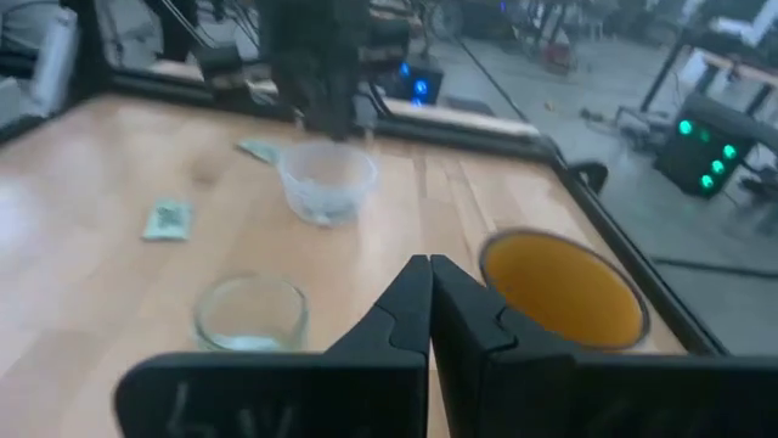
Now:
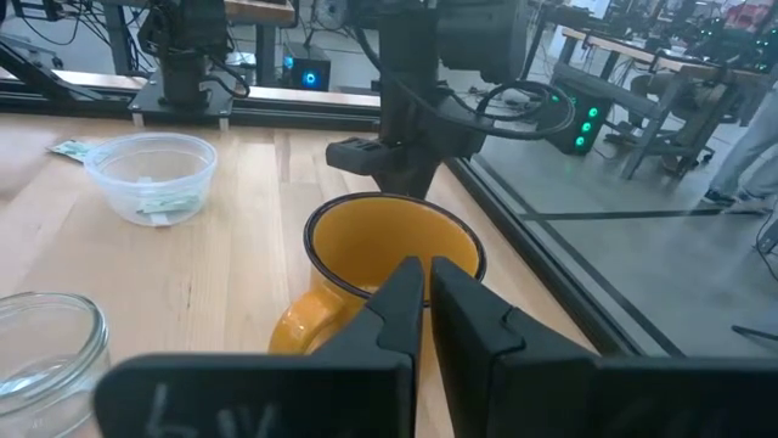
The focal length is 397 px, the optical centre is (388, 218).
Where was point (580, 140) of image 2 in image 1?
[707, 180]
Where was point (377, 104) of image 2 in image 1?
[506, 128]
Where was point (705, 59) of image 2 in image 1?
out of view
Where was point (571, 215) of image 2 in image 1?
[685, 263]
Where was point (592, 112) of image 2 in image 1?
[728, 151]
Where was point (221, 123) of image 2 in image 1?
[367, 135]
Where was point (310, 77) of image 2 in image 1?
[422, 85]
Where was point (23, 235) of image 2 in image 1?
[224, 217]
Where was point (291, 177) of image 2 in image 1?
[428, 193]
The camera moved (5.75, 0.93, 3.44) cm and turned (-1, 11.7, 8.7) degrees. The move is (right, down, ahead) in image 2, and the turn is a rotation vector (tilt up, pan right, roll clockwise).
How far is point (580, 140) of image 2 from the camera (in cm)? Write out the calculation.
In image 1: (707, 180)
Lens distortion: small
Corrected for the turn = (707, 180) rotated by (1, -11.7, -8.7) degrees = (584, 142)
Disparity in x = 584 - 580 = 4 px, too small to triangulate
Estimated depth ≈ 324.8 cm
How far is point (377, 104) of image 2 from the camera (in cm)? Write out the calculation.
In image 1: (506, 128)
Lens distortion: small
Corrected for the turn = (506, 128) rotated by (1, -11.7, -8.7) degrees = (408, 114)
Disparity in x = 408 - 377 = 31 px
Pixels from centre = 408 - 388 = 20 px
Depth = (focal length · move right - pixels from centre · move ahead) / disparity = (397 · 5.75 - 20 · 3.44) / 31 = (2282.75 - 68.8) / 31 = 2213.95 / 31 = 71.4 cm
